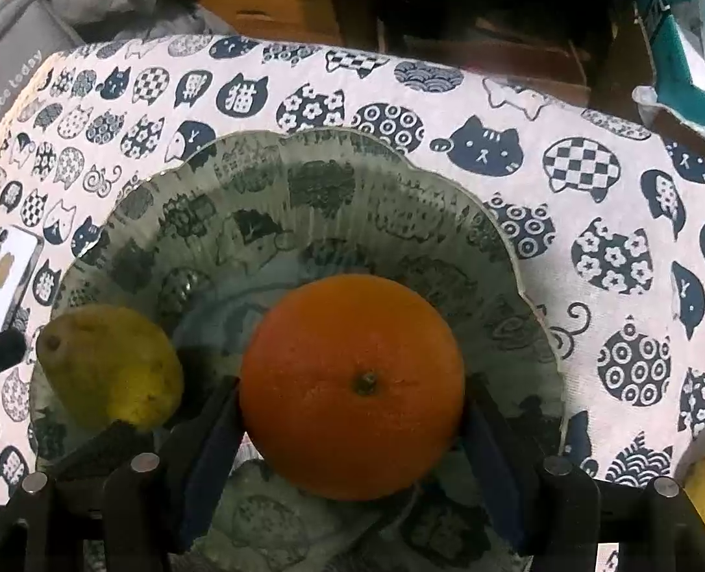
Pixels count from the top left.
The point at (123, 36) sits 52.6 cm from the camera.
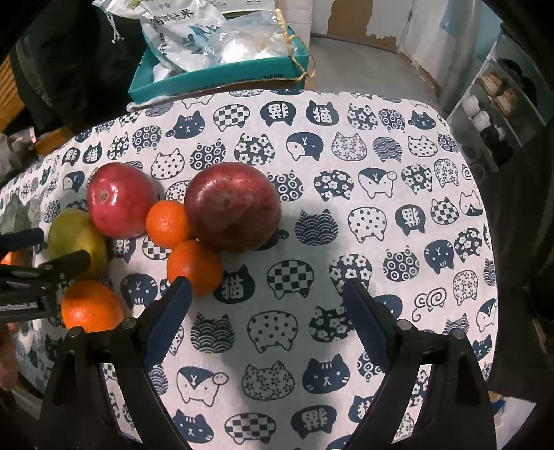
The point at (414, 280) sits 16.2 cm from the camera.
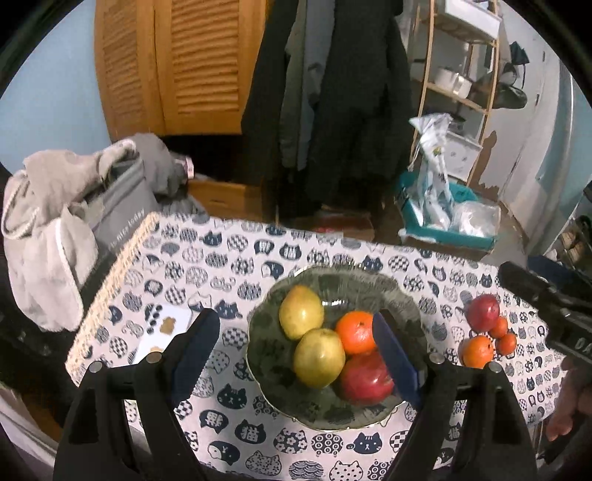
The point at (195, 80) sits 50.7 cm from the camera.
